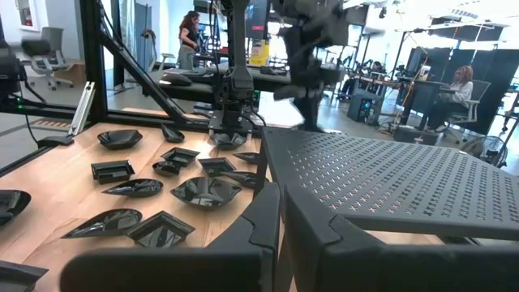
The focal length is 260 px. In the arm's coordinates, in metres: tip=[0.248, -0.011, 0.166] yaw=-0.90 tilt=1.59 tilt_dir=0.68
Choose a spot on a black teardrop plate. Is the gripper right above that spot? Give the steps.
Black teardrop plate: at (138, 187)
Spot straight below the gripper: (263, 287)
Error right in the picture ≈ -0.179 m
Error up in the picture ≈ 0.276 m
Picture right, in the arm's axes = (cos(yaw), sin(yaw)) = (cos(-0.90), sin(-0.90)) = (0.622, -0.783)
Picture up, in the arm's axes = (-sin(yaw), cos(yaw)) = (0.783, 0.622)
Move = error right × picture right + error up × picture up = -0.179 × (0.622, -0.783) + 0.276 × (0.783, 0.622) = (0.105, 0.312) m
Goal = tip + move = (0.248, -0.011) + (0.105, 0.312) = (0.353, 0.301) m
Distance to move = √(0.105² + 0.312²) = 0.329 m
Lined up (within 0.02 m)? 0.329 ≥ 0.02, so no
